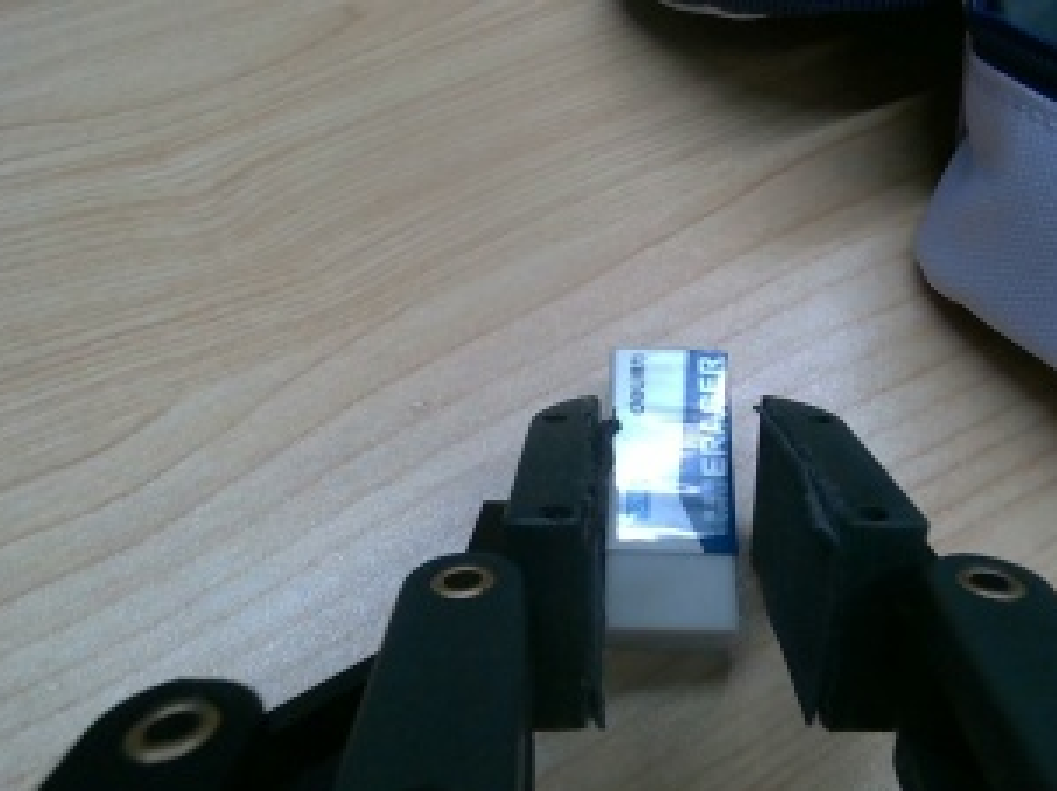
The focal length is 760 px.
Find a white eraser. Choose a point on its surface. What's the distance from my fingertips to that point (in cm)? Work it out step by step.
Where the fingertips would meet: pixel (670, 471), depth: about 11.4 cm
White eraser: pixel (670, 530), depth: about 9.2 cm
Forward = object depth - fingertip depth = 9.2 - 11.4 = -2.2 cm
Right of the fingertips: about -0.2 cm
Down from the fingertips: about 0.6 cm
Total distance = sqrt(forward^2 + right^2 + down^2) = sqrt((-2.2)^2 + (-0.2)^2 + 0.6^2) = 2.3 cm
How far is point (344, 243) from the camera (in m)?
0.144
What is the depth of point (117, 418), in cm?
12.4
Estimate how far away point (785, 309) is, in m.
0.135
